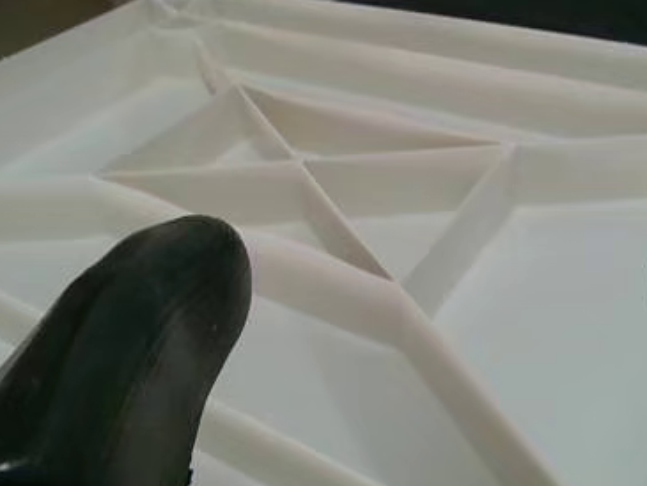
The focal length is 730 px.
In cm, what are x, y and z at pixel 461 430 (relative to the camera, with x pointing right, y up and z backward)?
(3.4, -4.6, -17.8)

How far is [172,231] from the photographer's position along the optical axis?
0.302 feet

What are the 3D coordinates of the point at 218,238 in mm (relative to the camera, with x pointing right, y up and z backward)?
(-13, 1, -95)

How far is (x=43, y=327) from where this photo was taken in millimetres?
73

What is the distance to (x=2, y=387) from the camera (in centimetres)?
6.6

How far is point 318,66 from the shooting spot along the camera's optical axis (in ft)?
1.26

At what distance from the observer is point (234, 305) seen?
0.10 meters

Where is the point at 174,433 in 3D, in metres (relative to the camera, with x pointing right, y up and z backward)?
(-0.015, -0.020, -0.078)

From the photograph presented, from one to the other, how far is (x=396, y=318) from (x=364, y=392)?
0.02 m

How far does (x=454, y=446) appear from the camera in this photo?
17.6 cm

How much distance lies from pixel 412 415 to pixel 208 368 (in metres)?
0.11

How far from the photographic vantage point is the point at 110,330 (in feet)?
0.23

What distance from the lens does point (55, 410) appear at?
0.207 ft

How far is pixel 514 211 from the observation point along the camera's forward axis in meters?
0.26
